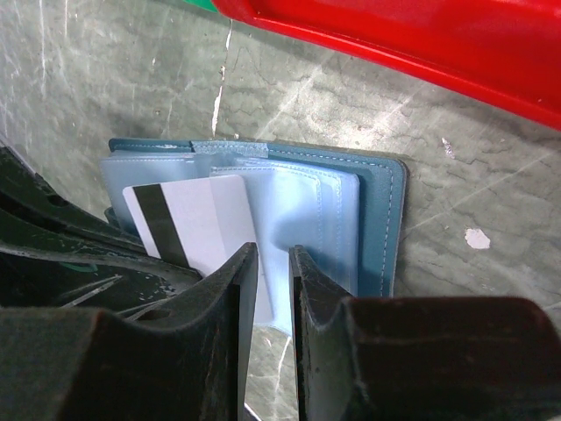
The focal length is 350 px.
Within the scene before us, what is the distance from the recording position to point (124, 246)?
164 millimetres

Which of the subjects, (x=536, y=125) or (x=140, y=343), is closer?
(x=140, y=343)

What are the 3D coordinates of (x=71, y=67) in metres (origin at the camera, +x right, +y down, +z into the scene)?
(-0.147, -0.095, 0.232)

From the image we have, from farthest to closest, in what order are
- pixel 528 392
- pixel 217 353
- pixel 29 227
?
pixel 29 227, pixel 217 353, pixel 528 392

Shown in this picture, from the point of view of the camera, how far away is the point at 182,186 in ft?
0.494

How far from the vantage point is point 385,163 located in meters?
0.113

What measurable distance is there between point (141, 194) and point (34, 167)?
0.316 m

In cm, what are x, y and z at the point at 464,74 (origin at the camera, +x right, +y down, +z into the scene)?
(3.3, -2.5, 6.3)

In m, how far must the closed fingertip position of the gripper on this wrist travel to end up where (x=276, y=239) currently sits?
0.004

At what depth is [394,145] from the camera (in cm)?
11.2

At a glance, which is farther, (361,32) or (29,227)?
(29,227)

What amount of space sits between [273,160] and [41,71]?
0.786ft

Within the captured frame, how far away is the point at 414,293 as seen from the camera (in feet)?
0.421

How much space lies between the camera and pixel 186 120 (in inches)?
6.88

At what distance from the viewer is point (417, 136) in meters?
0.106

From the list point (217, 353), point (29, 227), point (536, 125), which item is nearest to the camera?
point (217, 353)

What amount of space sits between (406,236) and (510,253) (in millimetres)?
32

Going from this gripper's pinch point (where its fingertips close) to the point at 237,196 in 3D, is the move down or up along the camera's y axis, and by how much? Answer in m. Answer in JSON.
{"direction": "up", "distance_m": 0.022}

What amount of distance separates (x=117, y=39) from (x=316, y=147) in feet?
0.445

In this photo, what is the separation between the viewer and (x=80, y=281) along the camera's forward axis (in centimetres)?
16.5

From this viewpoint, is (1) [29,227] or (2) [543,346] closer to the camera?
(2) [543,346]

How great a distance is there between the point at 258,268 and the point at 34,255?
0.312ft

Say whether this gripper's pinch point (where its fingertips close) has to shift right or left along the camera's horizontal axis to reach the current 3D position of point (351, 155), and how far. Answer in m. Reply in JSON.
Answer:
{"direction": "right", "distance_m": 0.026}

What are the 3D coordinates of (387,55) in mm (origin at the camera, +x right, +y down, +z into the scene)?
(20, -31, 69)

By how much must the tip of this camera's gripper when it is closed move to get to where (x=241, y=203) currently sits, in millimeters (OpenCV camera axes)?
(-17, -19, 2)

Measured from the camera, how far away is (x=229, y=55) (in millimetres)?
141

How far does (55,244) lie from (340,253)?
0.407ft
